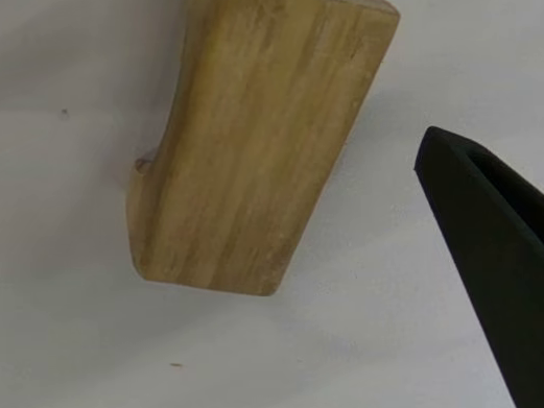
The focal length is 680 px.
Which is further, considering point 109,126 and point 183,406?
point 183,406

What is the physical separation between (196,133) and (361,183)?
64mm

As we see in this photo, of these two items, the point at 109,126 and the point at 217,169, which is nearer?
the point at 217,169

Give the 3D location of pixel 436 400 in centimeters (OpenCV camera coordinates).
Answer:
(4.8, 5.9, 22.2)

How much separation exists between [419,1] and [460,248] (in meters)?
0.052

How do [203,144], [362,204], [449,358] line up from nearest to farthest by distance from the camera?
[203,144], [362,204], [449,358]

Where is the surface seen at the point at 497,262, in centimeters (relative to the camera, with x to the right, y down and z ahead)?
(3.3, 0.9, 11.0)

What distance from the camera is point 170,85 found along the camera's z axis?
13.8cm

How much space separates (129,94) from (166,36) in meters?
0.015

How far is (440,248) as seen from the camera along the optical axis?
0.184 metres

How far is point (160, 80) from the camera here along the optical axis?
0.137 metres

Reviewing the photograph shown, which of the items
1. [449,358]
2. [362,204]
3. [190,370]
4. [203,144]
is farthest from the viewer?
[449,358]

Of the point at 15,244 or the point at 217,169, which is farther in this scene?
the point at 15,244

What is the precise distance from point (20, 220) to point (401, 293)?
0.102 metres

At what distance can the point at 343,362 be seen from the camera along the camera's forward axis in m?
0.202

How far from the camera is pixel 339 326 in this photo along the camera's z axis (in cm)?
19.3

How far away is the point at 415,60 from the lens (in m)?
0.149

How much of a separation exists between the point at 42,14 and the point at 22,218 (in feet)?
0.162

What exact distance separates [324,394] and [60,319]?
0.275ft

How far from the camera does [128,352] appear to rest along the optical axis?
0.180m

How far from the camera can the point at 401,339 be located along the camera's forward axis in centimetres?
20.1

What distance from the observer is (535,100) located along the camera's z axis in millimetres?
163

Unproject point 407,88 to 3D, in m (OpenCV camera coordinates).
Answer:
(0.028, -0.025, 0.153)
